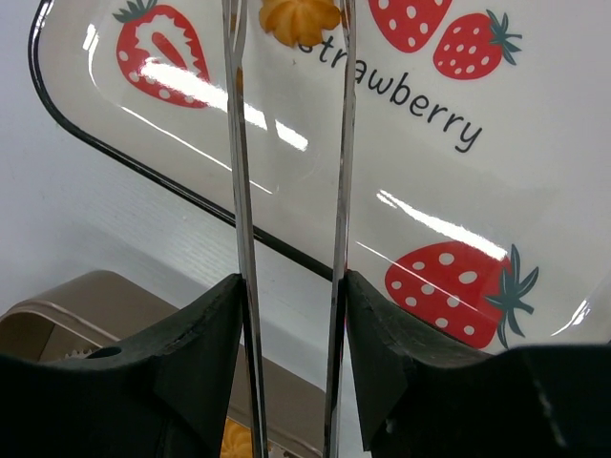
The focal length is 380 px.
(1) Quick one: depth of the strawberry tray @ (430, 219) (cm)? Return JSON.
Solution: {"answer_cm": 20.8}
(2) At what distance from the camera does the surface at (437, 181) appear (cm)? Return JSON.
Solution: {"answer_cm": 20.4}
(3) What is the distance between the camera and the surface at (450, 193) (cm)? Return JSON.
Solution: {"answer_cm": 20.5}
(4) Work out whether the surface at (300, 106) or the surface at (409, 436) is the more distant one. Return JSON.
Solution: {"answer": "surface at (300, 106)"}
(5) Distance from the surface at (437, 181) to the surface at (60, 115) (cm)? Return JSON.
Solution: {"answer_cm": 20.3}
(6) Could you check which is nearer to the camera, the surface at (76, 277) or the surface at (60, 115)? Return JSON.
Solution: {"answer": "surface at (60, 115)"}
